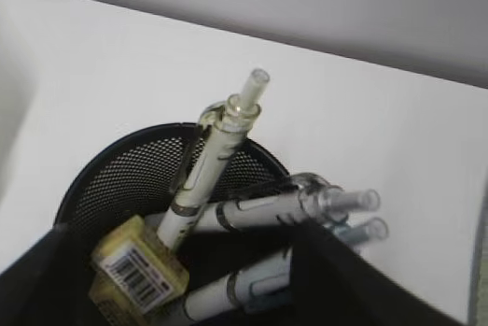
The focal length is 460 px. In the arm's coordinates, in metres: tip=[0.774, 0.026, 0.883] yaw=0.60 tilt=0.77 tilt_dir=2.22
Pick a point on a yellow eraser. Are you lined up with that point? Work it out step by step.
Yellow eraser: pixel (135, 266)
Where the gripper would land, going straight down: (191, 278)
Error right in the image ≈ -0.019 m
Error up in the image ≈ 0.004 m
Image right, in the arm's axes = (cos(yaw), sin(yaw)) = (cos(0.60), sin(0.60)) = (0.825, 0.565)
Image up, in the arm's axes = (-sin(yaw), cos(yaw)) = (-0.565, 0.825)
Move = error right × image right + error up × image up = -0.019 × (0.825, 0.565) + 0.004 × (-0.565, 0.825) = (-0.018, -0.007) m
Target = tip + move = (0.774, 0.026) + (-0.018, -0.007) = (0.756, 0.019) m
Distance to move = √((-0.018)² + (-0.007)²) = 0.019 m
Lined up (within 0.02 m)? 0.019 < 0.02, so yes
